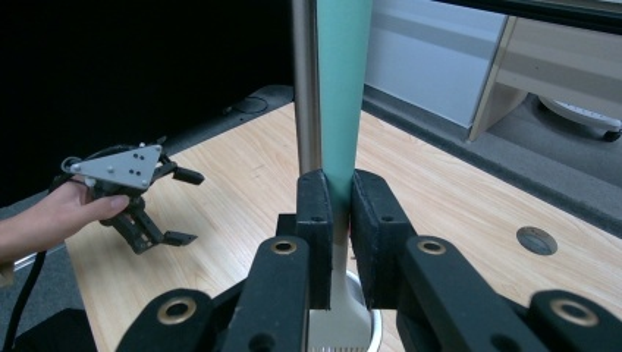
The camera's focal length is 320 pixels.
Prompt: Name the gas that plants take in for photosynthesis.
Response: Carbon dioxide

Prompt: distance from the spot at pixel (426, 99) to the teal handle seen at (341, 88)? I need it in cm.
Response: 177.8 centimetres

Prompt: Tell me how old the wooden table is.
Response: Can't tell from the photo.

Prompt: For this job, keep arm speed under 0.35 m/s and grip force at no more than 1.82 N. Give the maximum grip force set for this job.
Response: 1.82 N

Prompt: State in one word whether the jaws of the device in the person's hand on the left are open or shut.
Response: Open

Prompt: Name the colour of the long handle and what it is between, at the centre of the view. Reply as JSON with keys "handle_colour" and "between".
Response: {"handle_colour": "teal", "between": "black gripper jaws"}

